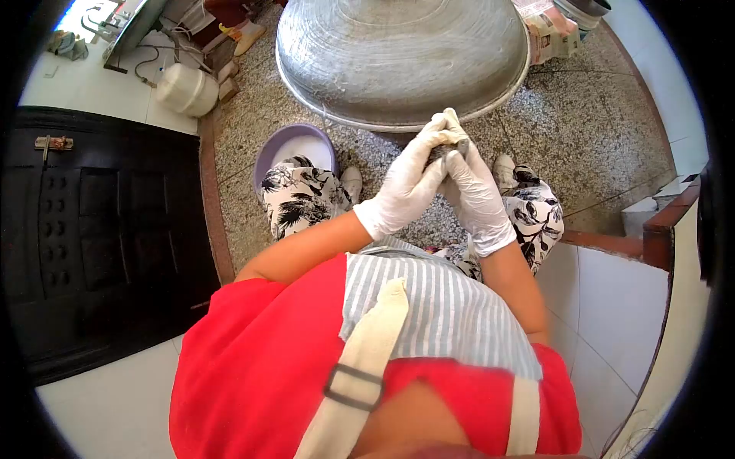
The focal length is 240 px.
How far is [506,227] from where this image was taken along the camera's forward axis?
0.811 ft

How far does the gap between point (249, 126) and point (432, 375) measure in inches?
49.11

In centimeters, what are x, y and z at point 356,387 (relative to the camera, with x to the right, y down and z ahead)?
(-0.1, 10.1, 12.4)

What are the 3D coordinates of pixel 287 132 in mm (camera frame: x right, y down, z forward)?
(-262, -356, 799)

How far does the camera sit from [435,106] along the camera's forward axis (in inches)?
11.98

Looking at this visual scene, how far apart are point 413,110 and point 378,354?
324mm

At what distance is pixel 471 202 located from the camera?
0.25m

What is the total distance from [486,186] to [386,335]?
0.648 ft

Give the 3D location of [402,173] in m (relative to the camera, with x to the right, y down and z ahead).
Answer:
(0.050, -0.062, 0.258)

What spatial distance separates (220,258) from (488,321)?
4.161 ft

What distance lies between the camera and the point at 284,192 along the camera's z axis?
1.451 ft

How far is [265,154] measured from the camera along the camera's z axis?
846 mm

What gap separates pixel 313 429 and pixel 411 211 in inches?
9.16

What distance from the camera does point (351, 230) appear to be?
28.2 centimetres

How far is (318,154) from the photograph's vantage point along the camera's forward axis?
852mm

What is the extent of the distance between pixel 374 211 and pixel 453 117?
0.16m

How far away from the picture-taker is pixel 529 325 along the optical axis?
24.2 cm

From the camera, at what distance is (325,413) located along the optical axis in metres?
0.11
